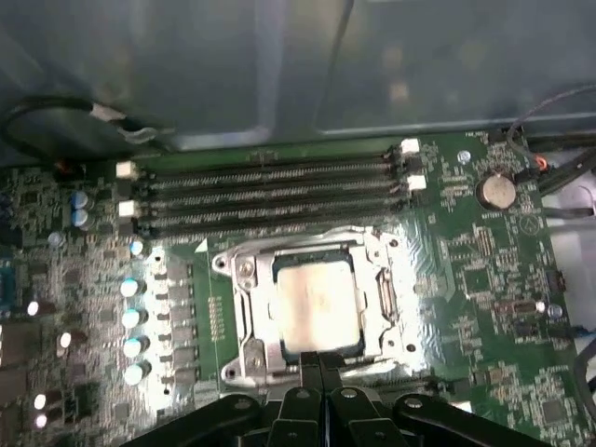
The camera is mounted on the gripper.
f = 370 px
> Depth reading at the spot at pixel [191, 240]? In inches, please. Format: JSON
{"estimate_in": 7.6}
> Estimate how far the spot at pixel [252, 153] lies from the spot at pixel [579, 279] in the physical scene. In inches, please. Format: JSON
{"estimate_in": 8.5}
> depth from camera for the spot at pixel [110, 49]
In inches, please. Format: JSON
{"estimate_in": 5.0}
> Could you estimate how far the spot at pixel [579, 279] is from the camera? In inches, please. Format: JSON
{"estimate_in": 8.9}
> Give me the range from the camera to the spot at pixel [122, 212]. In inches, please. Format: JSON
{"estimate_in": 6.9}
> From the camera, how far is the spot at pixel [452, 189]? In inches, please. Format: JSON
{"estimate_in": 8.4}
> How distant is the spot at pixel [452, 189] from the spot at pixel [286, 250]? In inches, please. Format: JSON
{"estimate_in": 4.1}
> How far away does the spot at pixel [286, 250] sit from the point where this was shot? In inches, please. Format: JSON
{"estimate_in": 7.7}
